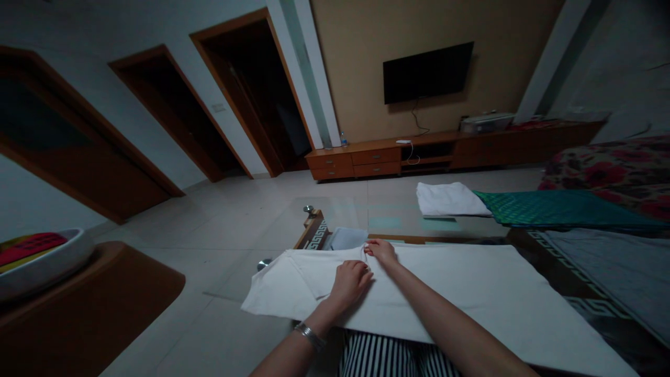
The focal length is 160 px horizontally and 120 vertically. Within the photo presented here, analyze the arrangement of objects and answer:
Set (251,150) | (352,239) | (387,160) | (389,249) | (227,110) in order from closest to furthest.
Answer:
(389,249), (352,239), (387,160), (227,110), (251,150)

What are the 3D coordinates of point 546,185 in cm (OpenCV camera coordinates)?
(122.4, -6.7, 95.1)

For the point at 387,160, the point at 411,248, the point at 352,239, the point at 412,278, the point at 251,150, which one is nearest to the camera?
the point at 412,278

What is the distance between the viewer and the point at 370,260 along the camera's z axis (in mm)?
474

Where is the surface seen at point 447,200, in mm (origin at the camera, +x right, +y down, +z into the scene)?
(407, 32, 604)

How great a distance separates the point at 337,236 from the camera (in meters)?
1.016

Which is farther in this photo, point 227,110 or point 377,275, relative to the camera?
point 227,110

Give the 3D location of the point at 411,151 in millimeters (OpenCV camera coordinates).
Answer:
(738, -563, 1624)

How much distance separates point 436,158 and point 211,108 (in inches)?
110.91

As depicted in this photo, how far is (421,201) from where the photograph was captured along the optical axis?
2.152 feet

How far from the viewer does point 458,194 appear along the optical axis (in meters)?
0.623

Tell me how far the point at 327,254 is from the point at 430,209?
427 millimetres

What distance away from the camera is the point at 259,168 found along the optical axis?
2.678 m

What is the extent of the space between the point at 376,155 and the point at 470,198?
121.0 cm

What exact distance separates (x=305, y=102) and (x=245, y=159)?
5.074 feet

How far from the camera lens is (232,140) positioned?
8.018 ft

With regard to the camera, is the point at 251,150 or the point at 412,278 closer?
the point at 412,278

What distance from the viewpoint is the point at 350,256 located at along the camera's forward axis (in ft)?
1.595

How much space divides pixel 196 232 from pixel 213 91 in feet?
6.913

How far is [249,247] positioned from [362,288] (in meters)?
1.234

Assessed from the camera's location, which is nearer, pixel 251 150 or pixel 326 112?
pixel 326 112

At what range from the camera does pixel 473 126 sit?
5.066 feet

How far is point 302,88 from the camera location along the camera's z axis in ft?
5.476
